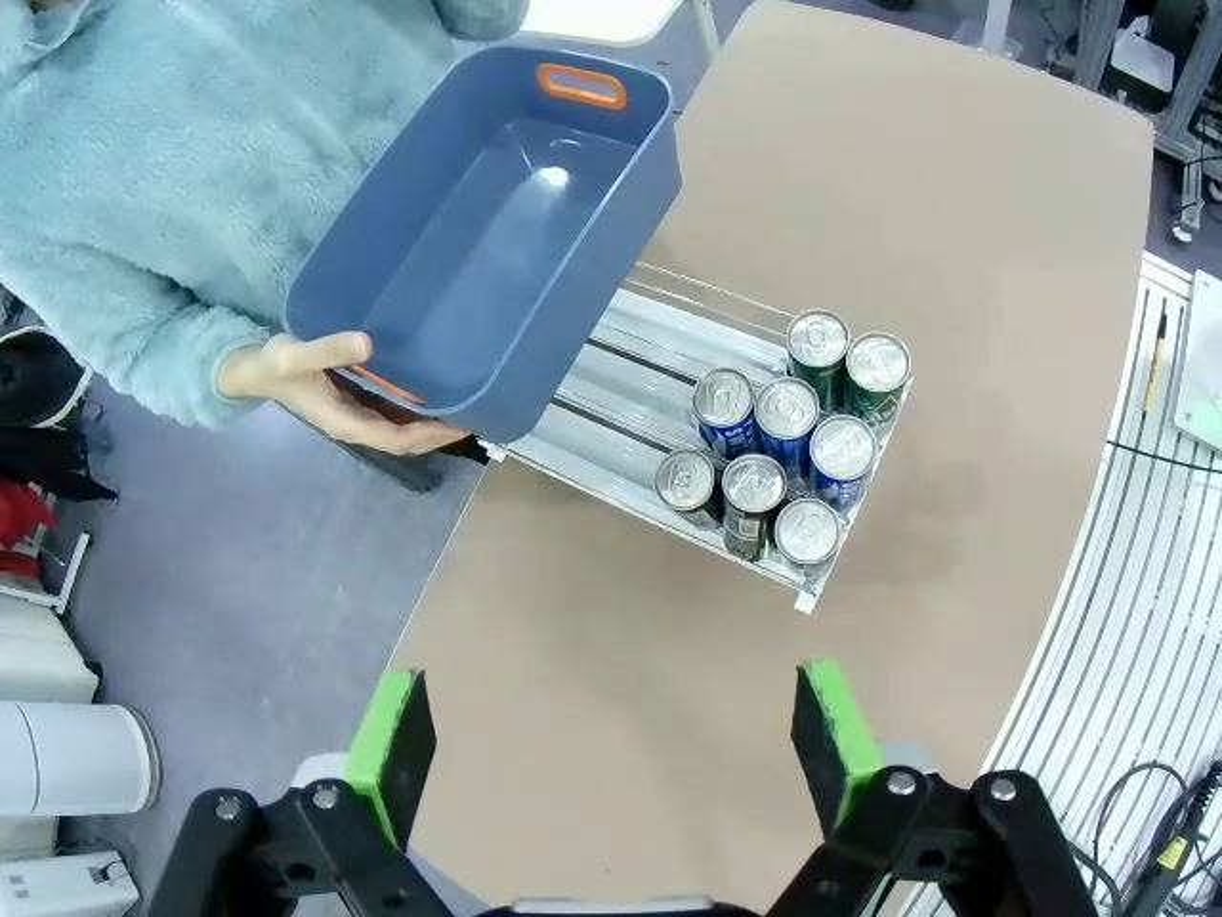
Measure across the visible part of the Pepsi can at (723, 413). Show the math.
True span ≈ 4.8 cm
Edge pixels: (695, 417), (753, 410)
Span in the image = √((753 − 695)² + (417 − 410)²) = 58 px
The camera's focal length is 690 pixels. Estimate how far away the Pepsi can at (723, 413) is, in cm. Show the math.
Depth = focal length × true span ÷ span in the image = 690 × 4.8 ÷ 58 = 57.1 cm
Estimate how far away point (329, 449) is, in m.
1.930
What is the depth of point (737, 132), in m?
0.771
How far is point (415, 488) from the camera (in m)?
1.758
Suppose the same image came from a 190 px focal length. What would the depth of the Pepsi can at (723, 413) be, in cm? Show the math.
Depth = focal length × true span ÷ span in the image = 190 × 4.8 ÷ 58 = 15.7 cm
